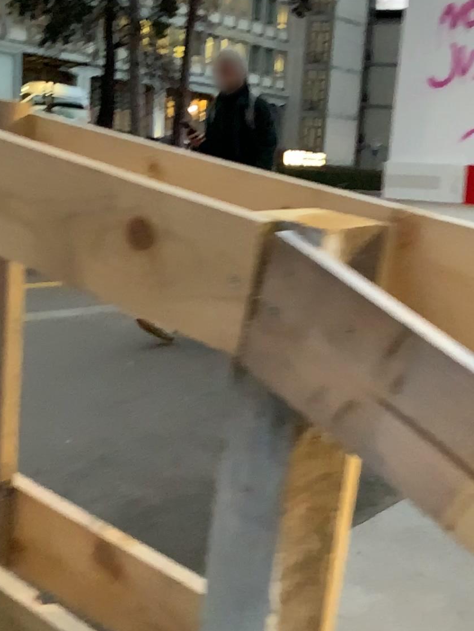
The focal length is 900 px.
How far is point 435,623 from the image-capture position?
214cm

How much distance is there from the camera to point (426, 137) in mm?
3512

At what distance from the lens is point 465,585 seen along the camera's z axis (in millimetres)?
2304

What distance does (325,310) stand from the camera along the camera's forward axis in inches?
29.9

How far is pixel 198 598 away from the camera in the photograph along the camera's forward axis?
1.06 metres

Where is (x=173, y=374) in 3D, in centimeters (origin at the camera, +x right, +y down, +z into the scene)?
(-29, 27, 411)

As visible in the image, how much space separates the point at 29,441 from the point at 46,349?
112cm

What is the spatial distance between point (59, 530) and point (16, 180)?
0.57 metres

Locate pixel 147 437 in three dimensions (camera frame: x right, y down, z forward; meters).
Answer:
(-0.34, 0.46, 3.39)

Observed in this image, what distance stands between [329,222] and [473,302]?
169 millimetres

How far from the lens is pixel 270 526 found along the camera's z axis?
2.85 feet

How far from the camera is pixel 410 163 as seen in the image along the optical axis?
357 centimetres

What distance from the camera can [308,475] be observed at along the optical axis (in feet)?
2.89

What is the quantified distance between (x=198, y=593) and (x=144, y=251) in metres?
0.44

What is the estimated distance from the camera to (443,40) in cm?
343

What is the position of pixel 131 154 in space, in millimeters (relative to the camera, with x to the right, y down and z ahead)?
(-120, -183, 1023)
